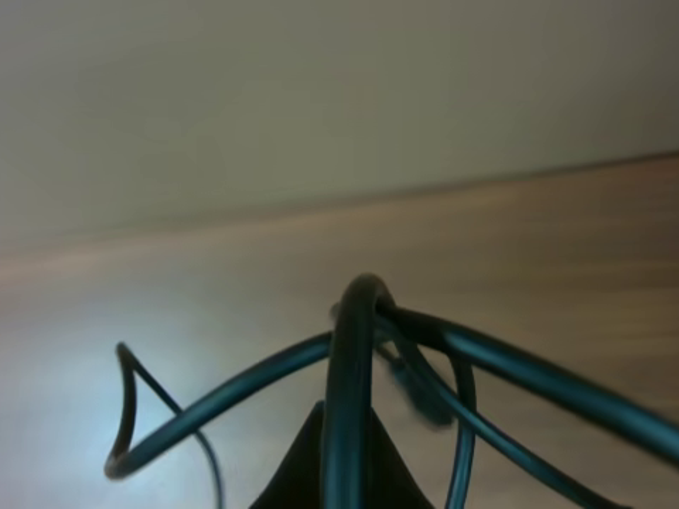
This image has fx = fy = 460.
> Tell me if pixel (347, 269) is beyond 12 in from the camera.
yep
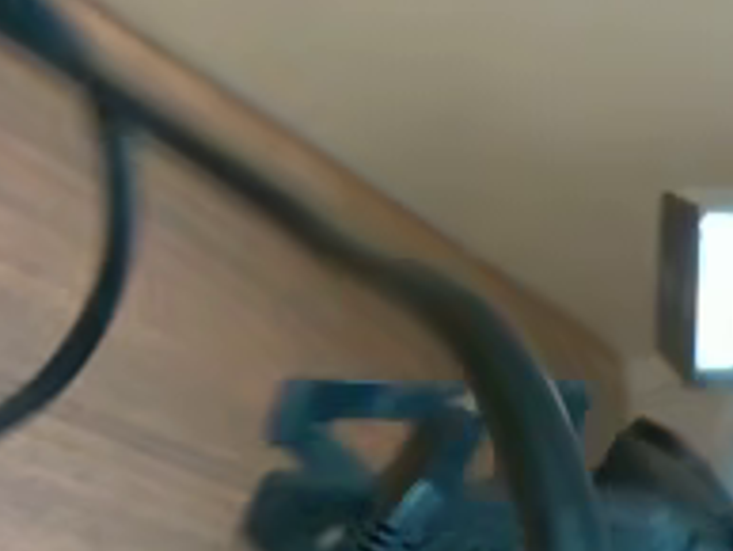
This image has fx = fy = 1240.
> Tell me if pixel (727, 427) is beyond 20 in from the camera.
nope
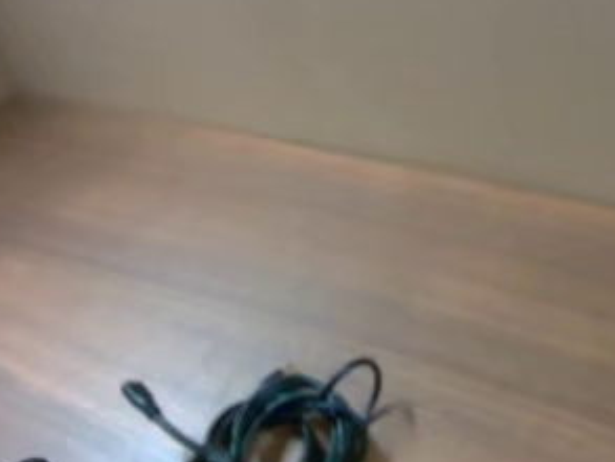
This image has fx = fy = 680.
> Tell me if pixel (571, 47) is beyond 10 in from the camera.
yep
